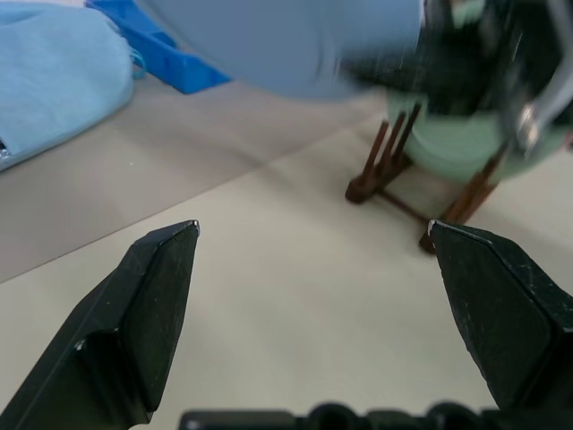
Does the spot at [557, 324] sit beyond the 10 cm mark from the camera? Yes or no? No
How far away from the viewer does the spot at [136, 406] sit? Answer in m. 0.068 m.
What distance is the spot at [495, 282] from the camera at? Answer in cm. About 7.5 cm.
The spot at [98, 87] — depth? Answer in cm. I'd say 42.4 cm.
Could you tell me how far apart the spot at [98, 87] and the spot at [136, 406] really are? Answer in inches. Around 17.8 in, point to point.
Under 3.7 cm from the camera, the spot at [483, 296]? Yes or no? No
